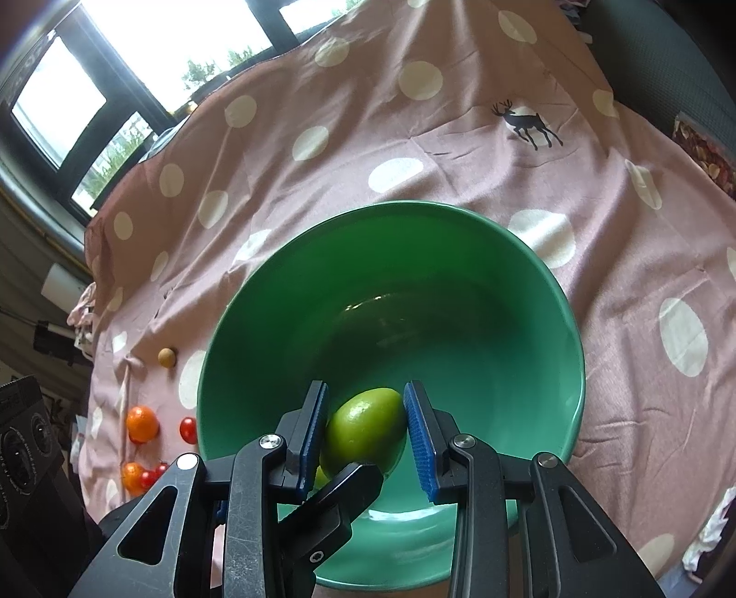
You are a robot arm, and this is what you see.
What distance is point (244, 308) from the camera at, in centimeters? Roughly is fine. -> 18
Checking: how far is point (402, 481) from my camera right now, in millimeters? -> 154
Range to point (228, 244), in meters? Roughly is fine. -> 0.37
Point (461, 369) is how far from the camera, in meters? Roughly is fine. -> 0.17
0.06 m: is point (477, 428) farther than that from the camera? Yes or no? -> yes
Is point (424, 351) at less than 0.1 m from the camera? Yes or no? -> no
